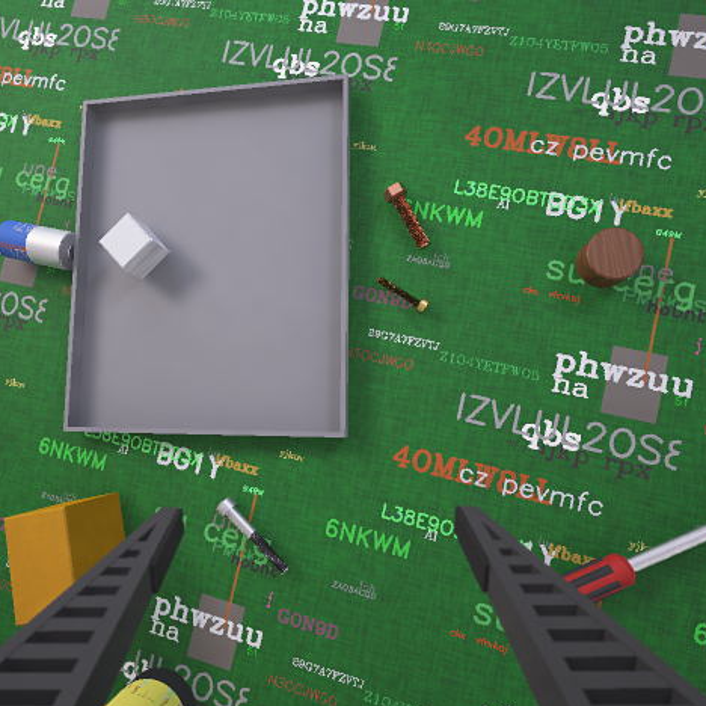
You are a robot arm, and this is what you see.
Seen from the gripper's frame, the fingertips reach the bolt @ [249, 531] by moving 4 centimeters left, 11 centimeters down and 17 centimeters forward.
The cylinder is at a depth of 29 centimeters.
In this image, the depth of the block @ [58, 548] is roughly 29 centimeters.
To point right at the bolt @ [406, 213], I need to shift 5 centimeters right and 8 centimeters up.
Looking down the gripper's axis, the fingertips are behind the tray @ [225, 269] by 23 centimeters.
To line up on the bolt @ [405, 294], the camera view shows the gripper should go up.
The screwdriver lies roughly 23 centimeters from the fingertips.
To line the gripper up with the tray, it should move 6 centimeters left and 5 centimeters up.
